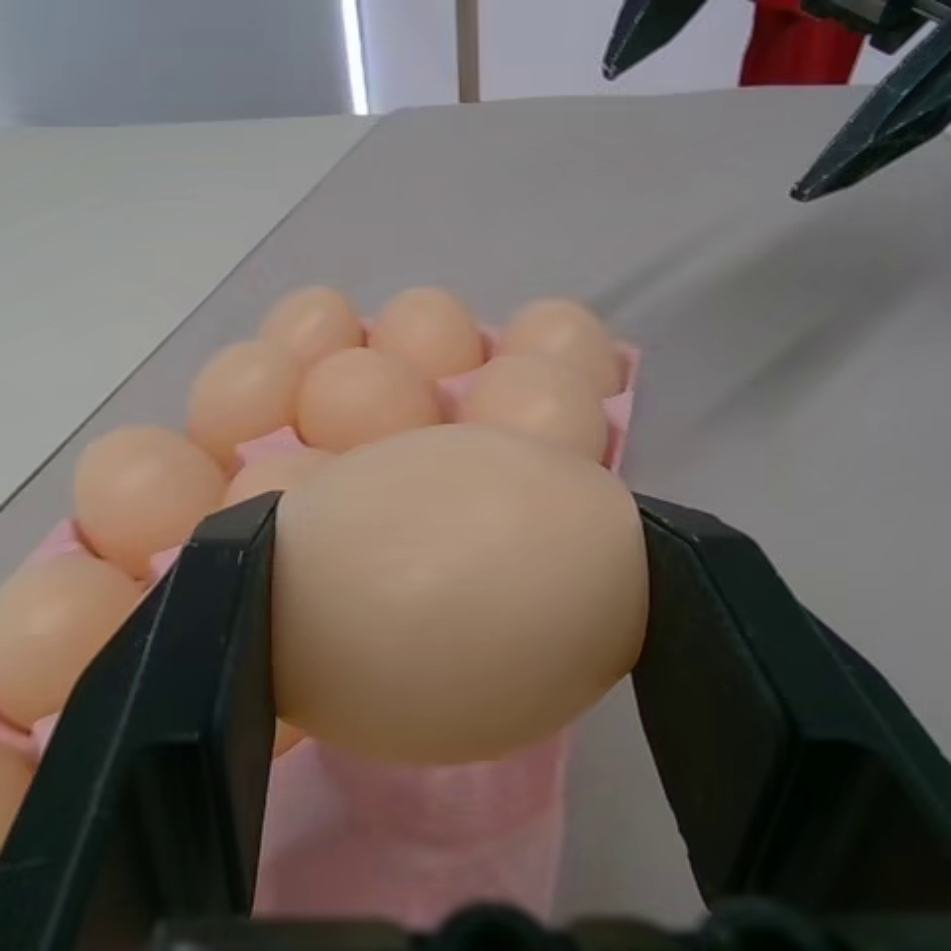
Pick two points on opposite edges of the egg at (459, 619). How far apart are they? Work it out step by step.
Actual size ≈ 3.9 cm
Endpoints: (459, 424), (459, 761)
Size in the image = 761 - 424 = 337 px
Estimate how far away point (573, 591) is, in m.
0.082
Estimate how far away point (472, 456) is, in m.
0.090
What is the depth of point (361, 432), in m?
0.207
